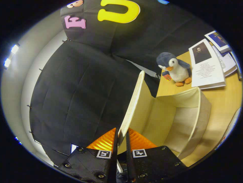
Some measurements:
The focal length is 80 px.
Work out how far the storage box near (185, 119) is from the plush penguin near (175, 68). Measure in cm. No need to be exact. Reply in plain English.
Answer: The distance from the storage box near (185, 119) to the plush penguin near (175, 68) is 28 centimeters.
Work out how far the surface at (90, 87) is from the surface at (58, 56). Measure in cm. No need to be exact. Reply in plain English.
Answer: The distance from the surface at (90, 87) to the surface at (58, 56) is 75 centimeters.
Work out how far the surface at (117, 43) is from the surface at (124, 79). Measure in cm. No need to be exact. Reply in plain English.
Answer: The distance from the surface at (117, 43) to the surface at (124, 79) is 50 centimeters.
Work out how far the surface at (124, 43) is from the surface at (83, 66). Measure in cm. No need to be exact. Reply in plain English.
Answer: The distance from the surface at (124, 43) to the surface at (83, 66) is 58 centimeters.
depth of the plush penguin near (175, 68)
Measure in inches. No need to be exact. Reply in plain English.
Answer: Looking through the camera, the plush penguin near (175, 68) is about 13 inches away.
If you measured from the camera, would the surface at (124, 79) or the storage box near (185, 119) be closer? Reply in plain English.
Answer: Between the surface at (124, 79) and the storage box near (185, 119), the one closer to the camera is the storage box near (185, 119).
